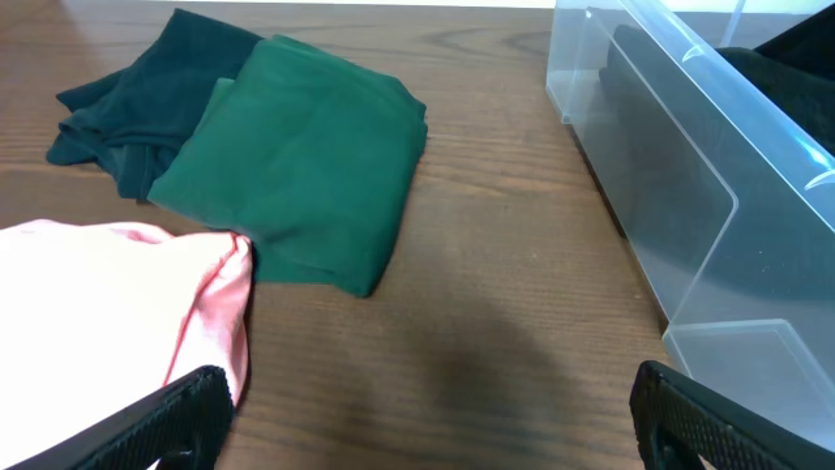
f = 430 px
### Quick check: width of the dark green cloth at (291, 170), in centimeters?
I'd estimate 12.4cm.

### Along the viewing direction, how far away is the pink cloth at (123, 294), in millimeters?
The camera is 201mm from the pink cloth at (123, 294).

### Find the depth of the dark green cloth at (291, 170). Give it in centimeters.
23.8cm, roughly.

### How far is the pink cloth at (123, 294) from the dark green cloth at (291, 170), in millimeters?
Around 102mm.

